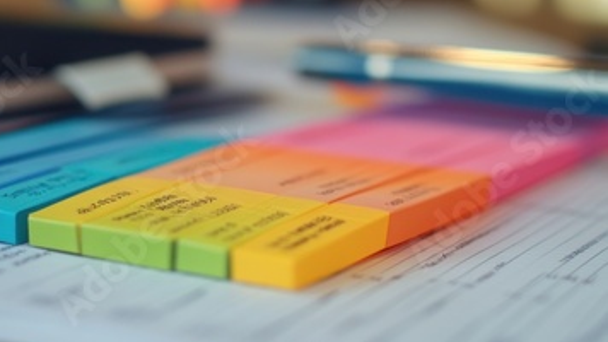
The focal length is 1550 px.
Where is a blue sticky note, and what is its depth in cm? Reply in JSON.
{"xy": [64, 185], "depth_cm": 30.4}
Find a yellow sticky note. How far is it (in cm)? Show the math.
Pixel: (159, 223)
Endpoints: (82, 250), (268, 195)
Span in pixels = sqrt((268 - 82)**2 + (250 - 195)**2) = 194 px
Physical span ~ 3.5 cm
Depth = focal length * physical span / span in pixels = 1550 * 3.5 / 194 = 28.0 cm
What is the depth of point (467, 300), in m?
0.262
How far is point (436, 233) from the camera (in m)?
0.300
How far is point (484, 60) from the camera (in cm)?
38.7
